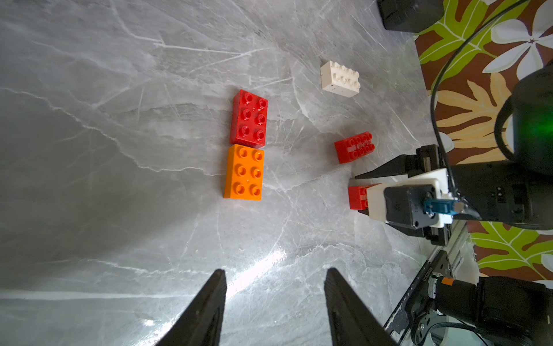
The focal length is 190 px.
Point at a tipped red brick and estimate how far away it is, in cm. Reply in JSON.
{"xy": [354, 148], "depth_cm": 28.7}
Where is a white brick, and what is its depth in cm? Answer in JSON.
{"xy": [339, 79], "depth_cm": 27.5}
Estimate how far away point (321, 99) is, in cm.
28.5
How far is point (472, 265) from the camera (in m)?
0.543
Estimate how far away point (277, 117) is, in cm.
23.8
